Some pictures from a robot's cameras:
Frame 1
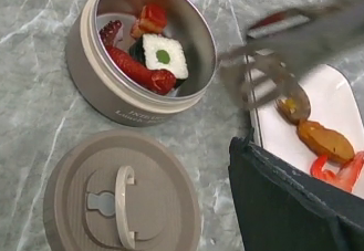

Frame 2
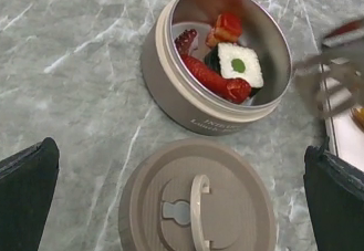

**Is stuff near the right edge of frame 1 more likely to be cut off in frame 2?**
yes

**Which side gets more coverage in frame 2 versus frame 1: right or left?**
left

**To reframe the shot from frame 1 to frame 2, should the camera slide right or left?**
left

